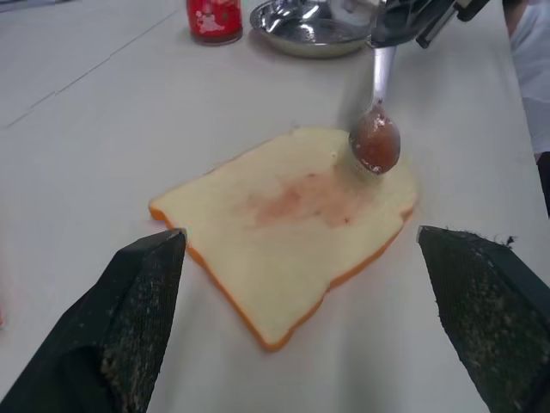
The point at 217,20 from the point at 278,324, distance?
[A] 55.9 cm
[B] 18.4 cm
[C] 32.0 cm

C

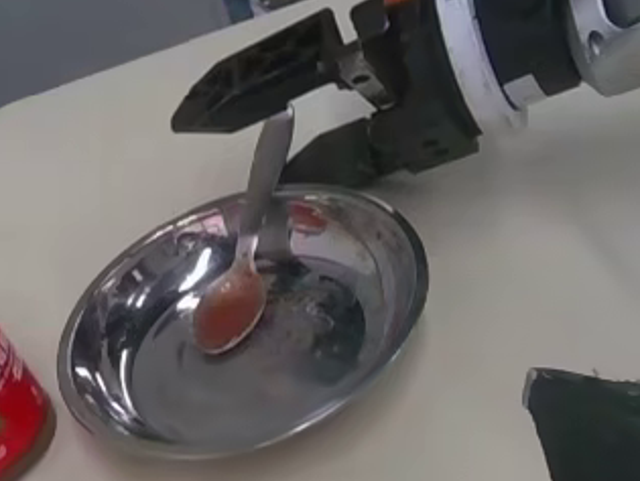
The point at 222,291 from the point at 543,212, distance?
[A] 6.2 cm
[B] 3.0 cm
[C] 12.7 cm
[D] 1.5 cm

C

